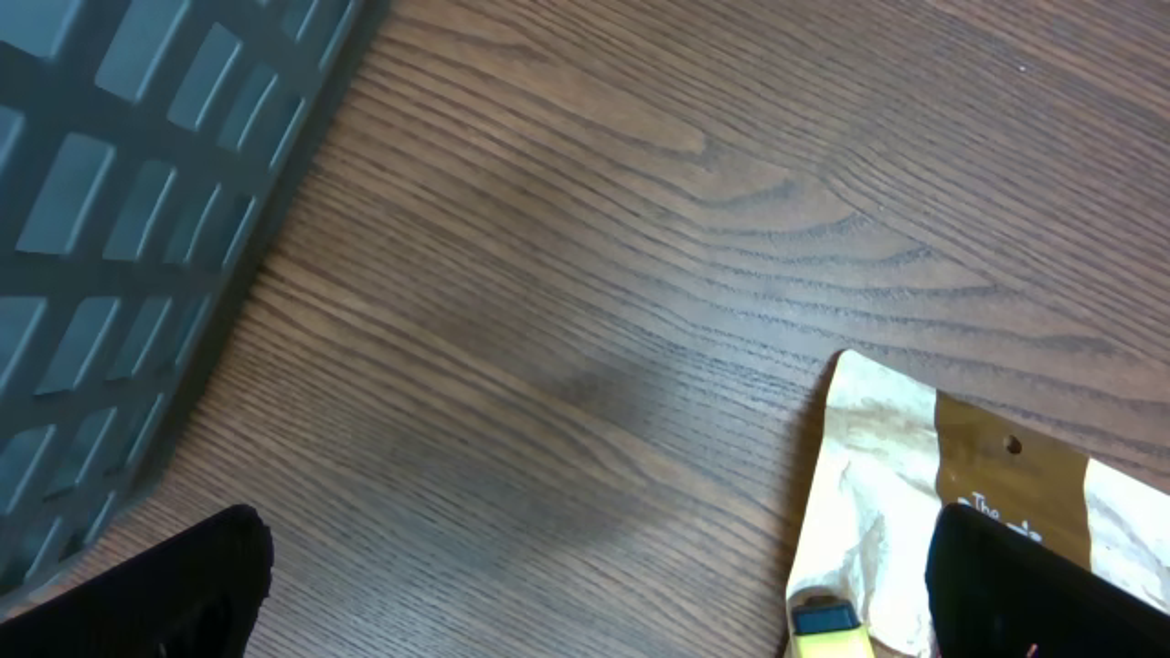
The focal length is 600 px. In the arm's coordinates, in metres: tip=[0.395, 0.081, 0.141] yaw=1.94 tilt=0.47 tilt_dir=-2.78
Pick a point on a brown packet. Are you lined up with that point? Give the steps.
Brown packet: at (920, 454)
Where the gripper would land: (580, 419)
Error right in the picture ≈ 0.127 m
Error up in the picture ≈ -0.010 m
Picture right, in the arm's axes = (cos(yaw), sin(yaw)) = (cos(1.94), sin(1.94)) = (-0.361, 0.933)
Picture up, in the arm's axes = (-sin(yaw), cos(yaw)) = (-0.933, -0.361)
Move = error right * picture right + error up * picture up = 0.127 * (-0.361, 0.933) + (-0.010) * (-0.933, -0.361) = (-0.037, 0.122) m
Target = tip + move = (0.395, 0.081) + (-0.037, 0.122) = (0.358, 0.203) m
Distance to move = sqrt((-0.037)^2 + 0.122^2) = 0.127 m
Lined up (within 0.02 m)? 0.127 >= 0.02, so no
